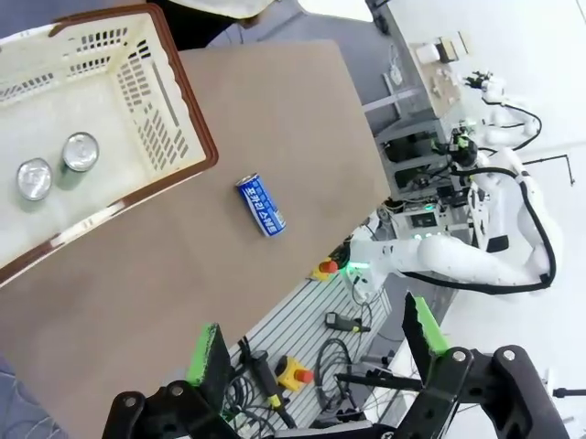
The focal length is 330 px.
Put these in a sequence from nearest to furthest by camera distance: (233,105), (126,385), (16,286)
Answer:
(16,286) → (126,385) → (233,105)

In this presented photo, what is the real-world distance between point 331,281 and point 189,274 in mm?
614

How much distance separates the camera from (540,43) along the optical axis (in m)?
2.786

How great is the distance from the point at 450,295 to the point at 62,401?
180.30 inches

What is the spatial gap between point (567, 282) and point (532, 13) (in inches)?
130.07

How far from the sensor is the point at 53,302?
0.408 meters

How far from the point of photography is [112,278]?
0.485 metres

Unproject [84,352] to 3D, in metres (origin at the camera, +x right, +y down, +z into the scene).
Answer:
(-0.334, 0.205, 0.431)

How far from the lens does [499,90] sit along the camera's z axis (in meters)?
2.129

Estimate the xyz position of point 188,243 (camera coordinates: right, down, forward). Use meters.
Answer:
(-0.196, 0.035, 0.597)

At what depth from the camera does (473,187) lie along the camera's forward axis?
8.679 ft

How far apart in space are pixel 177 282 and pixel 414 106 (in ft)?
12.163

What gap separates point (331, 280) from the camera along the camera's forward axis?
1.106 metres

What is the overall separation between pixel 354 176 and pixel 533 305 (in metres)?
3.531

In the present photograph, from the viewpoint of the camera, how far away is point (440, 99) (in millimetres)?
2428

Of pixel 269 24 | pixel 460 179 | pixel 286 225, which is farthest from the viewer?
pixel 460 179

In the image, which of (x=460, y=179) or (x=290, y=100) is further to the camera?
(x=460, y=179)

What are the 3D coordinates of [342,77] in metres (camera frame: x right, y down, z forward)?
(0.167, -0.502, 1.045)

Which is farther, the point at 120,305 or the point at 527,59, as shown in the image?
the point at 527,59

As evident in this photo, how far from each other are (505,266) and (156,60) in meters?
0.956

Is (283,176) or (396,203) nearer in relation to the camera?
(283,176)

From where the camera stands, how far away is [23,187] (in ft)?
0.958

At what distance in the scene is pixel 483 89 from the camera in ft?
7.151
